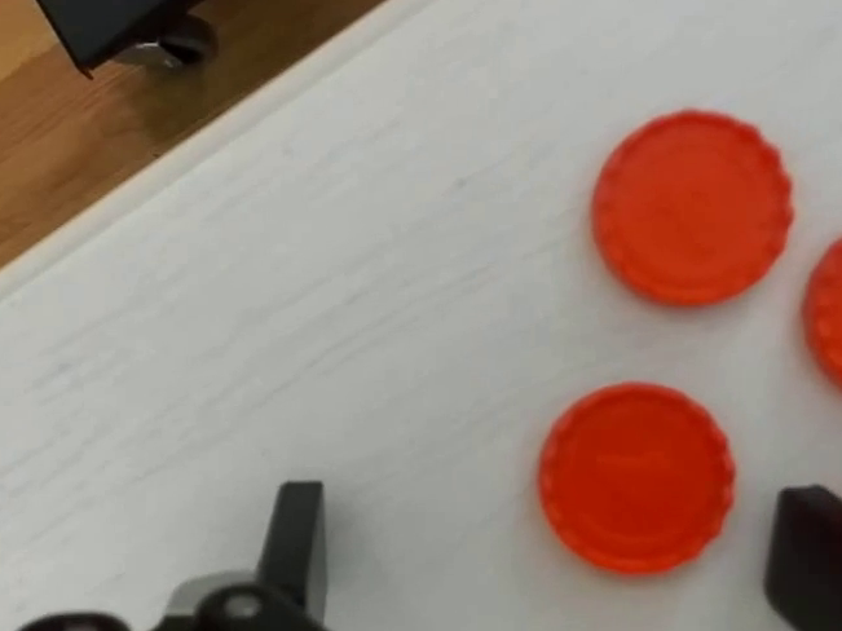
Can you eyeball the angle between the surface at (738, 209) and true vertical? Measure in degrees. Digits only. 88
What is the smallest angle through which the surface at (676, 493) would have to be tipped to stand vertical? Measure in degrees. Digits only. 89
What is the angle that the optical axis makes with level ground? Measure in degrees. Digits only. 87
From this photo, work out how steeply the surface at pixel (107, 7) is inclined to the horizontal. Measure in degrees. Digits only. 11
